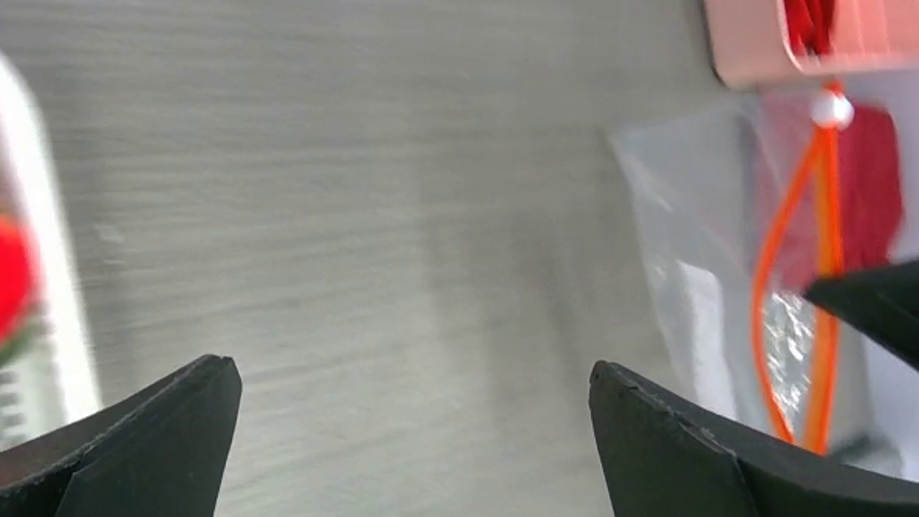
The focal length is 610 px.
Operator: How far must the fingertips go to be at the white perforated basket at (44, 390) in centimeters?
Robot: I estimate 28.9 centimeters.
